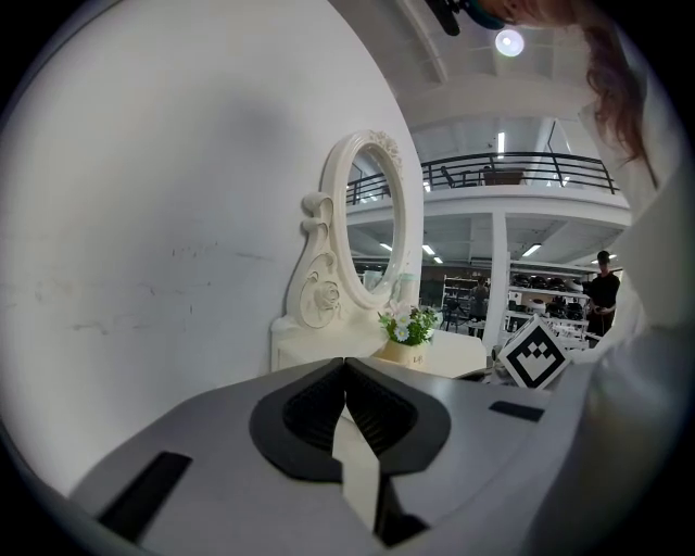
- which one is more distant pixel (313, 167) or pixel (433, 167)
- Pixel (433, 167)
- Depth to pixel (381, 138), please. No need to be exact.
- 20 inches
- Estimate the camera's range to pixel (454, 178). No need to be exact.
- 105 inches
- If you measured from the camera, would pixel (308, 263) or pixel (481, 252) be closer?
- Pixel (308, 263)
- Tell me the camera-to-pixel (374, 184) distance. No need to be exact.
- 26 inches
